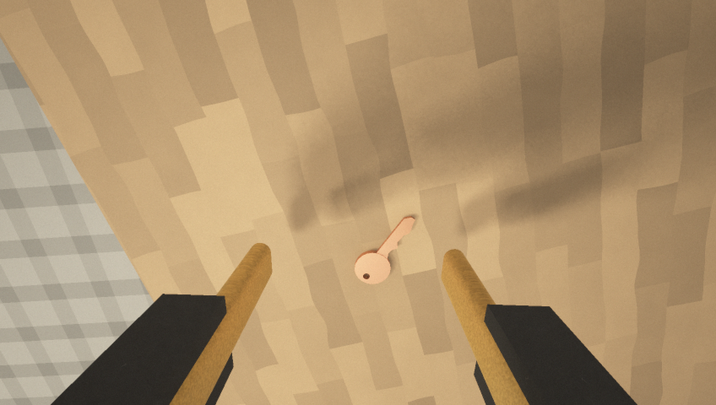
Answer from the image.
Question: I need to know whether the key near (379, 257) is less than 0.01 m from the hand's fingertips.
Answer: no

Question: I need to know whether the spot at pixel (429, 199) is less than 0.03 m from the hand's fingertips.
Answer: no

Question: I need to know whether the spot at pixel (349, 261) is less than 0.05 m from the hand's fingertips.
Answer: yes

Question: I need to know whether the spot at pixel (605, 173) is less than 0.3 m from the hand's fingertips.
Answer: yes

